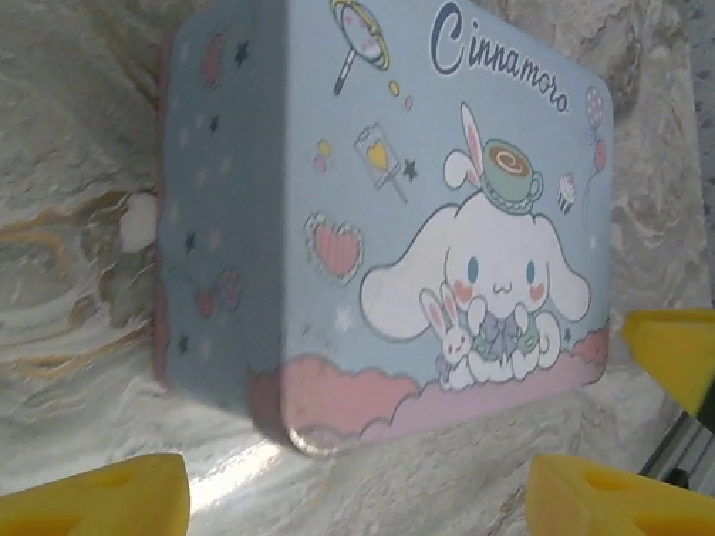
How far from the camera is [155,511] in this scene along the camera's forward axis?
0.261 feet

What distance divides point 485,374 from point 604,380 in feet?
0.951

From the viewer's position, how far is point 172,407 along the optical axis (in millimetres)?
183

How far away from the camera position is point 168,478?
0.277 ft

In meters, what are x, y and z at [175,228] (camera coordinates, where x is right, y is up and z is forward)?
(-0.055, 0.012, 0.168)

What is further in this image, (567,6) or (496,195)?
(567,6)

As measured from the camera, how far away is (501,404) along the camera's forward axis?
0.182 meters

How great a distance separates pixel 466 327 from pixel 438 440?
0.130 meters

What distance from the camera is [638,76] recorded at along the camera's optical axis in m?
0.479

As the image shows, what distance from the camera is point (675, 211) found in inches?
21.25

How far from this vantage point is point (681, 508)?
7.2 cm

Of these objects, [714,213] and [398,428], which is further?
[714,213]

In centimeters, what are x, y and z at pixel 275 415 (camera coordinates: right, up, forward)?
(-1.9, -3.3, 12.5)

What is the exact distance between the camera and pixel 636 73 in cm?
47.4

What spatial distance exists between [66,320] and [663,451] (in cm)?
53.3

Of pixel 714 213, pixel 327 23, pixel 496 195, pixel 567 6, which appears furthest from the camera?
pixel 714 213

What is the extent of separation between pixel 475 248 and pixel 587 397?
0.907 ft

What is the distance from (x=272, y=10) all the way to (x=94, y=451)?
13.5cm

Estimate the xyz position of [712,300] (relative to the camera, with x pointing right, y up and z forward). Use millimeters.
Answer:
(429, -39, 681)

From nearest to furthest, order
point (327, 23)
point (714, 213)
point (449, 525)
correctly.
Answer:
point (327, 23), point (449, 525), point (714, 213)

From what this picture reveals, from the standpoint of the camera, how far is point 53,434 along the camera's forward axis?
0.514 feet

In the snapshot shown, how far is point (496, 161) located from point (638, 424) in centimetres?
38.0
